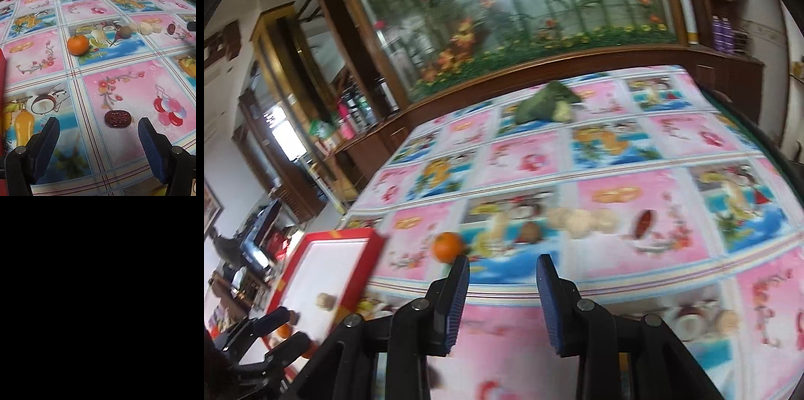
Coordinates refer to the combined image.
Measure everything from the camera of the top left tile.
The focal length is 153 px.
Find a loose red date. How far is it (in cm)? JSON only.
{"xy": [117, 118], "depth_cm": 16.7}
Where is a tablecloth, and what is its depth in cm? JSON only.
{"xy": [125, 61], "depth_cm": 23.2}
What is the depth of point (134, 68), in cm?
22.0
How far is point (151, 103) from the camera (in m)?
0.180
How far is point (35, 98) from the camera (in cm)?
19.0
